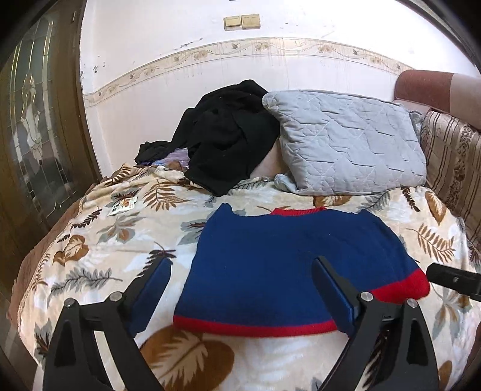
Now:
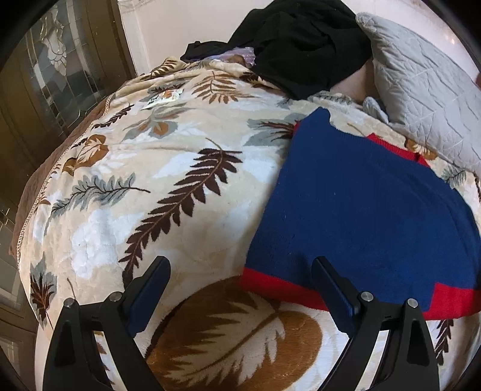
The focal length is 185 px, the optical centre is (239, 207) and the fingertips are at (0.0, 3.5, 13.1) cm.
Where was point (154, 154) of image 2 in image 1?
[122, 255]
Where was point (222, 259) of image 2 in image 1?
[166, 315]
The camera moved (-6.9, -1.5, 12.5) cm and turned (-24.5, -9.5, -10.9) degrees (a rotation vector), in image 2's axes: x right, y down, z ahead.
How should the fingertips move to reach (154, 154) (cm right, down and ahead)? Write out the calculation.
Same point in image 1: (122, 255)
Lens distortion: too large to triangulate
Estimated depth ≈ 24.8 cm
Right of the camera ≈ -12.7 cm
Down from the camera ≈ -7.8 cm
From the fingertips = (right, down, depth) - fingertips = (-12.7, -7.8, 24.8) - (0.0, 3.5, 13.1) = (-12.7, -11.3, 11.7) cm
Between the fingers? no
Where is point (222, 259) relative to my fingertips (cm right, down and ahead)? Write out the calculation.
Same point in image 1: (166, 315)
Lens distortion: too large to triangulate
Estimated depth ≈ 15.9 cm
Right of the camera = (x - centre x) * depth / focal length = (222 - 239) * 15.9 / 185 = -1.5 cm
Down from the camera = (y - centre y) * depth / focal length = (259 - 207) * 15.9 / 185 = 4.5 cm
From the fingertips = (right, down, depth) - fingertips = (-1.5, 4.5, 15.9) - (0.0, 3.5, 13.1) = (-1.5, 1.0, 2.8) cm
Between the fingers? no
